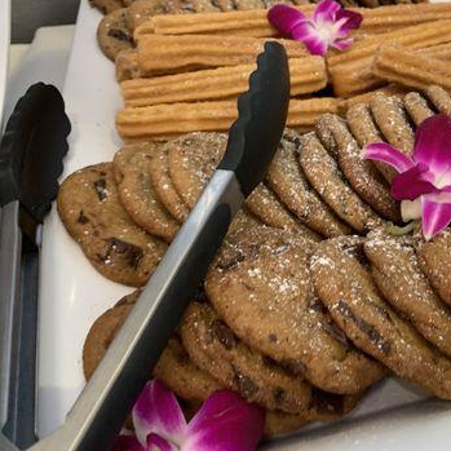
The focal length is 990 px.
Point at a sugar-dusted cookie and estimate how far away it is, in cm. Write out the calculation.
Pixel: (287, 314)
Edge pixels: (241, 262), (357, 392)
Size in the image = √((357 - 241)² + (392 - 262)²) = 174 px
True size ≈ 7.3 cm
Depth = focal length · true size / size in the image = 990 · 7.3 / 174 = 41.5 cm
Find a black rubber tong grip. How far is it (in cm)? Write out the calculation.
Pixel: (259, 119)
Edge pixels: (242, 191), (279, 44)
Size in the image = √((279 - 242)² + (191 - 44)²) = 152 px
True size ≈ 7.0 cm
Depth = focal length · true size / size in the image = 990 · 7.0 / 152 = 45.6 cm
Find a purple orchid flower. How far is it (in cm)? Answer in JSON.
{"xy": [447, 176], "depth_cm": 46.9}
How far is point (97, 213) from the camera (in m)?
0.490
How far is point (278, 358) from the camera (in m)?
0.407
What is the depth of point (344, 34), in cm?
62.1
